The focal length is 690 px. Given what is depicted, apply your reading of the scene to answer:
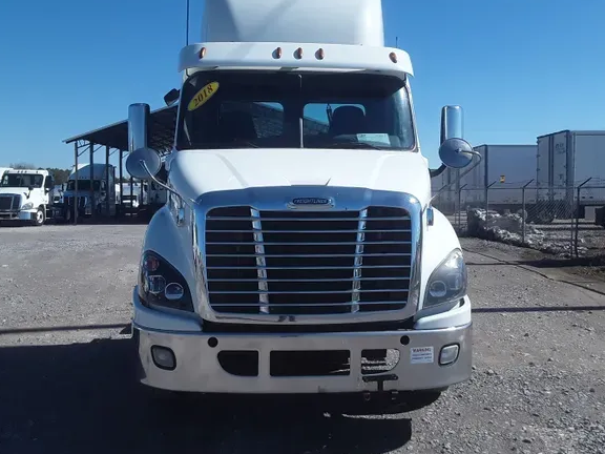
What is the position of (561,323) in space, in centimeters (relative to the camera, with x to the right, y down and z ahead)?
(329, 122, 868)

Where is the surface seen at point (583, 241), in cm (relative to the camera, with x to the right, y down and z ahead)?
(843, 43, 2047)

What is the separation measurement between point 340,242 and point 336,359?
767 millimetres

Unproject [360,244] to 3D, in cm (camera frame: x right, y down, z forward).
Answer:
(38, 11, 444)

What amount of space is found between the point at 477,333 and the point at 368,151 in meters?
3.39

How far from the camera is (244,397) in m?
5.66

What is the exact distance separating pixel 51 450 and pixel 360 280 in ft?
7.79

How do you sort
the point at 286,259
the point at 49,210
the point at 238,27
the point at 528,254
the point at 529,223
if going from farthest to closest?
the point at 49,210 → the point at 529,223 → the point at 528,254 → the point at 238,27 → the point at 286,259

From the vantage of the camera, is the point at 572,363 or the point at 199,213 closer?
the point at 199,213

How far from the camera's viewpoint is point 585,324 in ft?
28.2

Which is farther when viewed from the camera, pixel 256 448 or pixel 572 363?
pixel 572 363

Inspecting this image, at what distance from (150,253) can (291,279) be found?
99 cm

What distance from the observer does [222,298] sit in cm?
439

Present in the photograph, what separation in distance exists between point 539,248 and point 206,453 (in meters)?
15.2

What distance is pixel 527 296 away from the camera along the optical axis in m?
10.6

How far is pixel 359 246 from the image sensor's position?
4.44 m

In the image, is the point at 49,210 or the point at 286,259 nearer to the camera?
the point at 286,259

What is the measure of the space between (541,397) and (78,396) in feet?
12.7

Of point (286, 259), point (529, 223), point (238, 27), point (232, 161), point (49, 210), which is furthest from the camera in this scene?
point (49, 210)

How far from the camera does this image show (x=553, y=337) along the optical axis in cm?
786

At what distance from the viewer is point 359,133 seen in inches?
231

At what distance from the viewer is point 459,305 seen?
4662mm

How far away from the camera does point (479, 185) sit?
32285 millimetres
